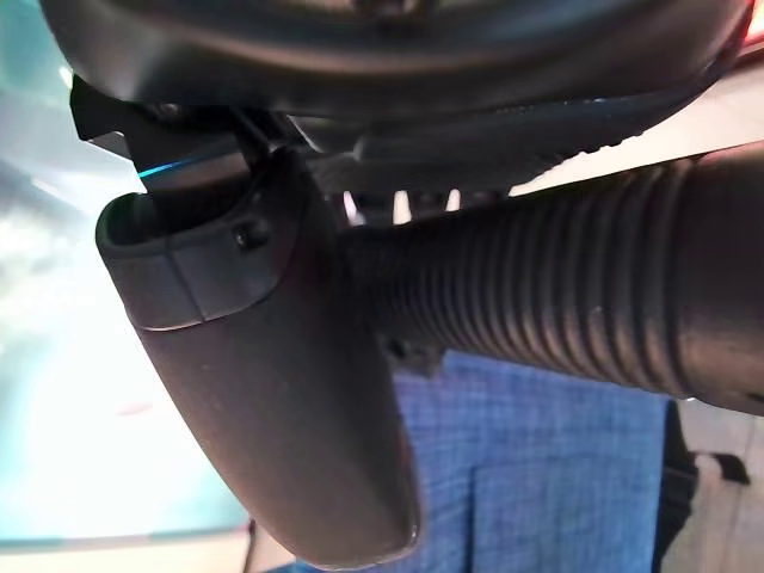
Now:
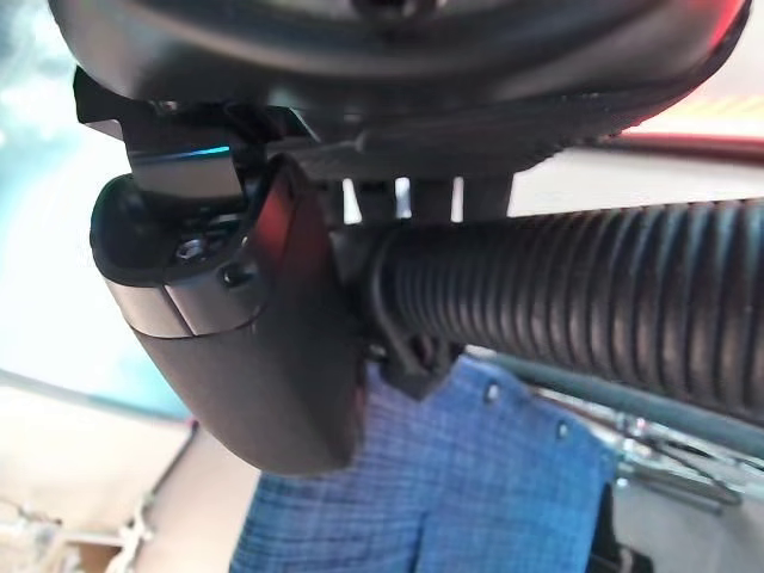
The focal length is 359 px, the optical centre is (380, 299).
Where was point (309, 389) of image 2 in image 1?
on the gripper
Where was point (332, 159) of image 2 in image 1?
on the gripper
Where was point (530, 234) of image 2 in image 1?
on the gripper
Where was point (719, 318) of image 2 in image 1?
on the gripper
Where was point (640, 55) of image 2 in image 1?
on the gripper
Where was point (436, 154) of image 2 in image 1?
on the gripper
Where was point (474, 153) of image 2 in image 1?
on the gripper
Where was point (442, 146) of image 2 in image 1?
on the gripper
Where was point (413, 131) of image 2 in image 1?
on the gripper
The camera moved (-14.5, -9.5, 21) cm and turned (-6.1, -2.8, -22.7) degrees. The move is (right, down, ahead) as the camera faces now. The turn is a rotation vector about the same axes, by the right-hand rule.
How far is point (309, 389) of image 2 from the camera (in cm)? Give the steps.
Same point in image 1: it moves with the camera, so can't triangulate
Depth by eye ≈ 7.9 cm
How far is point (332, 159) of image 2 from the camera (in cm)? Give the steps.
Same point in image 1: it moves with the camera, so can't triangulate
Depth by eye ≈ 7.6 cm
